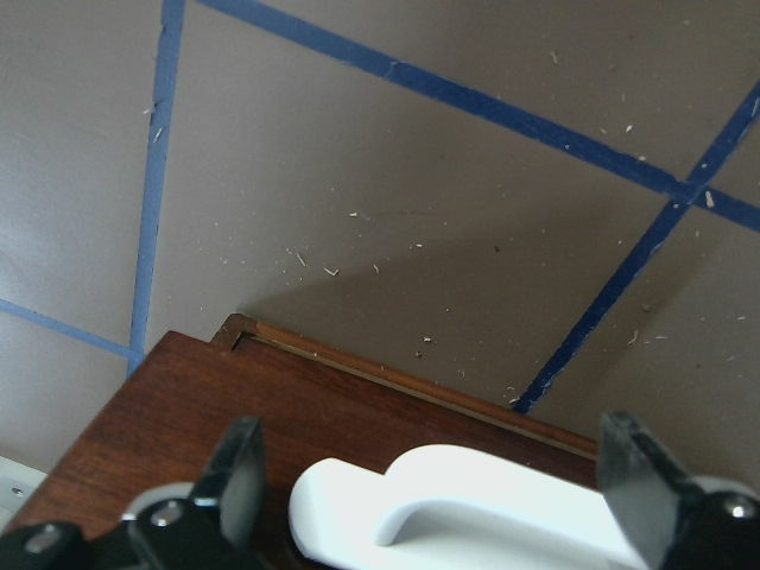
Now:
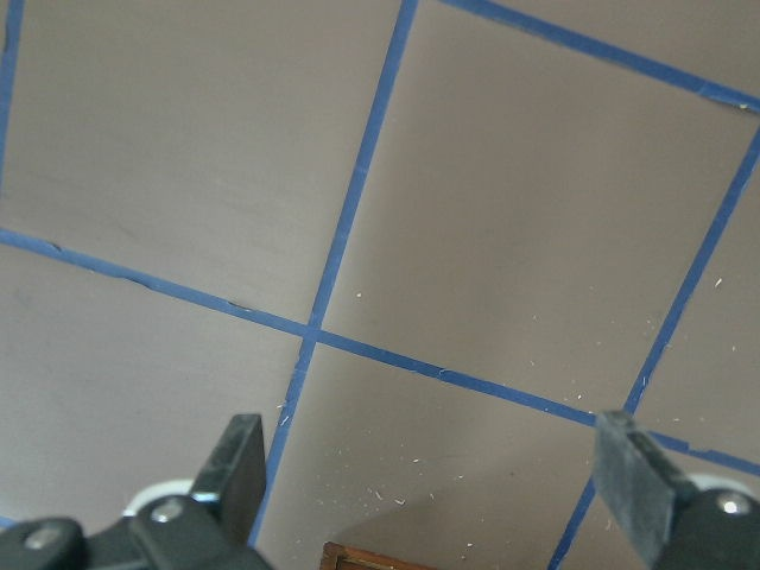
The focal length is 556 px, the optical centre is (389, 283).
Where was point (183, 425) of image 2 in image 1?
[19, 131]
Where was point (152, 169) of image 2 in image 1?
out of view
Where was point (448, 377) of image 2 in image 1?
[404, 76]
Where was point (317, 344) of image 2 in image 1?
[188, 3]
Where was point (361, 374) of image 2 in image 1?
[263, 62]
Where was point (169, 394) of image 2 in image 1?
out of view
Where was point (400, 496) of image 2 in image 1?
[332, 264]
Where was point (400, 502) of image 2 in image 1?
[332, 272]
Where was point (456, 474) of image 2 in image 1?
[412, 240]
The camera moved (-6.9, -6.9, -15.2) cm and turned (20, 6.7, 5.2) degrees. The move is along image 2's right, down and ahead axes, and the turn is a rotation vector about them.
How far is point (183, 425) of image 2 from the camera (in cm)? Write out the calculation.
In image 1: (19, 131)
Lens distortion: small
Corrected for the turn = (19, 131) rotated by (-20, -6.7, -5.2) degrees = (-77, 363)
Shift in x = -77 - 183 = -260 px
Pixels from centre = -77 - 389 = -466 px
Depth = (focal length * move right - pixels from centre * move ahead) / shift = (556 * (-6.9) - (-466) * (-15.2)) / (-260) = (-3836.4 - 7083.2) / (-260) = -10919.6 / (-260) = 42.0 cm
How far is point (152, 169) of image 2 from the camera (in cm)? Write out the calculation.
In image 1: out of view, so can't triangulate
Depth by eye ≈ 37.3 cm
